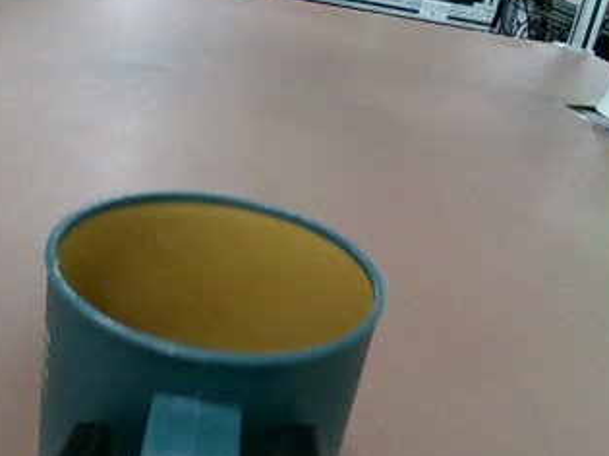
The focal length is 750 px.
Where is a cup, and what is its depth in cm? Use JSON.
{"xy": [209, 317], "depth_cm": 21.3}
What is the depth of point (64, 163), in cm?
47.4
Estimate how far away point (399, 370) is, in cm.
31.5
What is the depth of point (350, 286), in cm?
18.9
